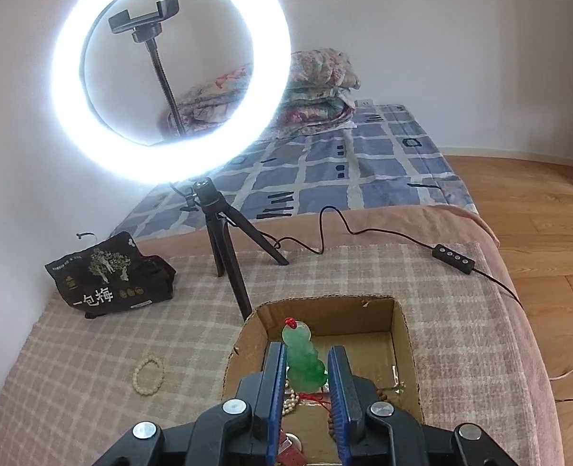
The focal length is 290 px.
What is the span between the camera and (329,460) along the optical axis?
21.3cm

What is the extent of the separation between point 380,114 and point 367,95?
28.4cm

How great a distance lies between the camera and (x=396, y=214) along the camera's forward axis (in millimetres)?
516

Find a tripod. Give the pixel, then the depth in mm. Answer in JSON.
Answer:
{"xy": [224, 239], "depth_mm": 369}

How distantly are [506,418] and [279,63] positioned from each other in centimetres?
41.0

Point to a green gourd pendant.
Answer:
[305, 358]

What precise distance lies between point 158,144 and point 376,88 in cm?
138.4

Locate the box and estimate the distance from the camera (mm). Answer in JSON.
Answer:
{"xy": [405, 339], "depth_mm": 253}

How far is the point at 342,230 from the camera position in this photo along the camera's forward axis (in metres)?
0.51

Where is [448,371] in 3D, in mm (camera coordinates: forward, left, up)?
(257, -177, -146)

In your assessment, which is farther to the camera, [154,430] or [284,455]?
[284,455]

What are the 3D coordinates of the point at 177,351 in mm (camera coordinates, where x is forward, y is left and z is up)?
(373, 158, -163)

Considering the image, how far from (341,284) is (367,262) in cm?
5.9

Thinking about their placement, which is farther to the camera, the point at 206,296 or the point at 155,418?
the point at 206,296

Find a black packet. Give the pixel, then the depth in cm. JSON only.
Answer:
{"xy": [110, 277], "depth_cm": 43.8}

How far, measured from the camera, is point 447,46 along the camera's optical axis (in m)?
1.11

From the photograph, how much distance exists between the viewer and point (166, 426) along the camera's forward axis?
27.6cm

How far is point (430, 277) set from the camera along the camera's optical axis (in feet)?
1.23

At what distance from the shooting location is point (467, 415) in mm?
210

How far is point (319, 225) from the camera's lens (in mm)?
537
